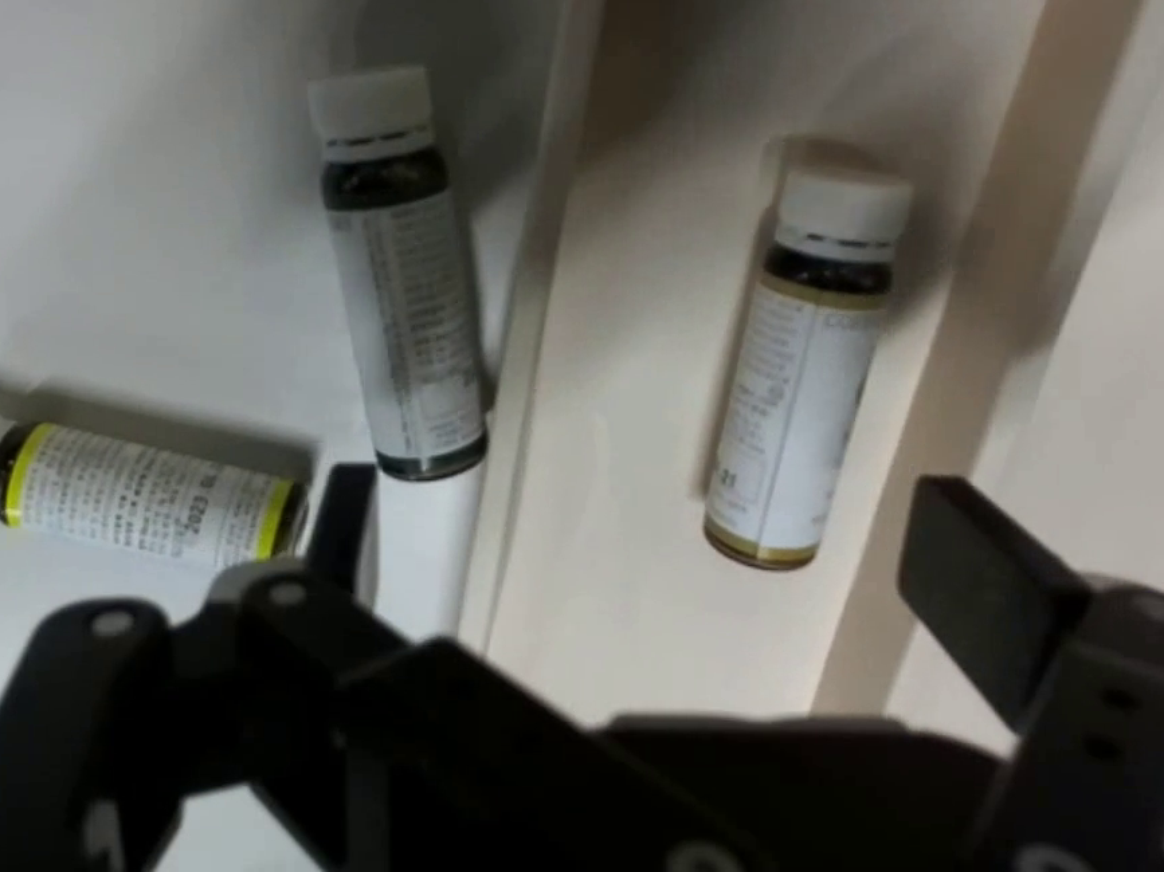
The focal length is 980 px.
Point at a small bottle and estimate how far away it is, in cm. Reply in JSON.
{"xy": [812, 326], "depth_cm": 17.8}
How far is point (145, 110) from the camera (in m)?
0.193
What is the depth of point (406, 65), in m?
0.187
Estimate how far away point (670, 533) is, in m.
0.222
